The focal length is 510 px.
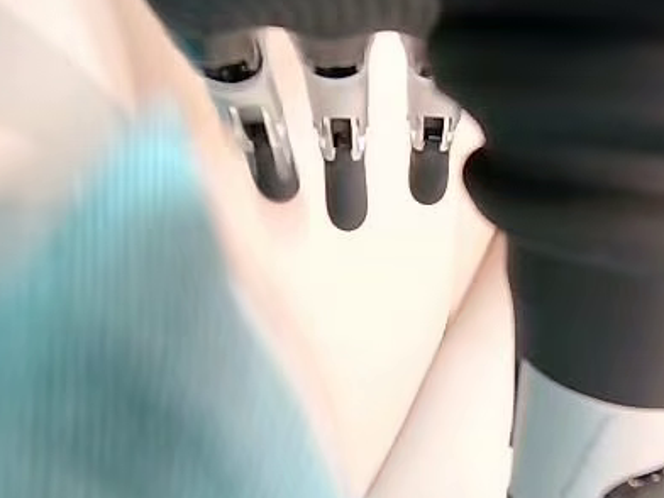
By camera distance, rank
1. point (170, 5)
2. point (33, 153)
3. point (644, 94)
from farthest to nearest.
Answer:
point (33, 153), point (170, 5), point (644, 94)

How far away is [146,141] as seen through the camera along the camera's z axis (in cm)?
13.6

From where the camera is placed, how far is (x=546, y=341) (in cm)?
5.6

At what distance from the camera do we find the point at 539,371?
0.192 ft

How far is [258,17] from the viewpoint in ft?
0.248

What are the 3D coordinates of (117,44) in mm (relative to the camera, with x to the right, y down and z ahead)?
(-46, -43, 128)

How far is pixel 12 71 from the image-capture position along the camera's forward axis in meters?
0.110

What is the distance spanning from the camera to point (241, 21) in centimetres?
7.7

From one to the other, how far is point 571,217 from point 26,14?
0.108 m

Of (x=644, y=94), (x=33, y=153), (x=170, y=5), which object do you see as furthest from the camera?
(x=33, y=153)

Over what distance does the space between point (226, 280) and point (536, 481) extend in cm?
12.2

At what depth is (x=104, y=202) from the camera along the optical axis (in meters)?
0.128

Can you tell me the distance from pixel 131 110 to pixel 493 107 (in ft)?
0.333

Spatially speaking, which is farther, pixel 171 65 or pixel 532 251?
pixel 171 65

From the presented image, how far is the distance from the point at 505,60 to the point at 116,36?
4.03 inches

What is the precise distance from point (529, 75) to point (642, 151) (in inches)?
0.50

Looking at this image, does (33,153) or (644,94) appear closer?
(644,94)

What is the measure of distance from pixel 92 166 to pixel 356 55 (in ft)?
0.207

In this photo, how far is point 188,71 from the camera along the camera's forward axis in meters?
0.146

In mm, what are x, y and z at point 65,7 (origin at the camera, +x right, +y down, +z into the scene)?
(-51, -46, 117)

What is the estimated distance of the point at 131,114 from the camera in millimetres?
132

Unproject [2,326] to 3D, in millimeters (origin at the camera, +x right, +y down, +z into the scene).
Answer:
(-67, 17, 115)

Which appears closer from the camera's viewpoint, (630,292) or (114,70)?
(630,292)
